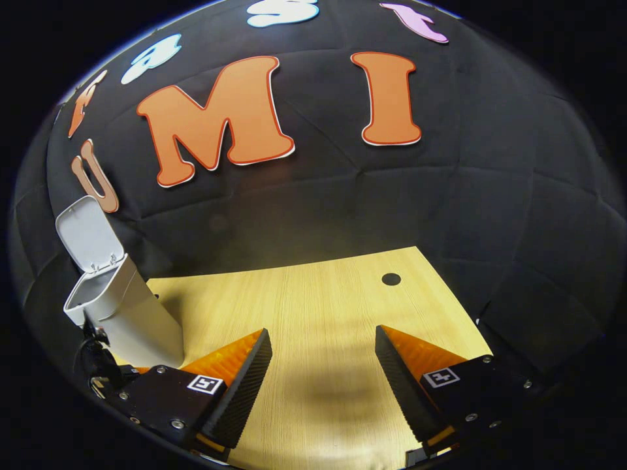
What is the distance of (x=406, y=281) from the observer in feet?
2.162

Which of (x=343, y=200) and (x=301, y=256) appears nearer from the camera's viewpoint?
(x=343, y=200)

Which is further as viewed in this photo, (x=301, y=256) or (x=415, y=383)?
(x=301, y=256)

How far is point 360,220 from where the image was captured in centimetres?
71.8

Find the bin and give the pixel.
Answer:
(130, 313)

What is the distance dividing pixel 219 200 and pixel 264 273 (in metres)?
0.367

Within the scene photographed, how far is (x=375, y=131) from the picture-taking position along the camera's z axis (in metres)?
0.529

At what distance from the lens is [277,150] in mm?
537

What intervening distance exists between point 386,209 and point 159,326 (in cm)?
84.5

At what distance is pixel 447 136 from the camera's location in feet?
1.761

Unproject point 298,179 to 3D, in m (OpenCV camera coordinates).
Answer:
(-0.045, -0.183, 0.602)

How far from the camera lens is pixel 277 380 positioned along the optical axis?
38.9 cm

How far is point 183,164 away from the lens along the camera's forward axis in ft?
1.659

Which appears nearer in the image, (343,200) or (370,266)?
(343,200)

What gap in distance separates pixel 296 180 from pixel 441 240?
0.678 metres

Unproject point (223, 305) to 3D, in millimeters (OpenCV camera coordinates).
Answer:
(-313, 274, 655)

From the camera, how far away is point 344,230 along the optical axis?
737 mm

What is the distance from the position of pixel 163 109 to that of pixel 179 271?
0.730 meters
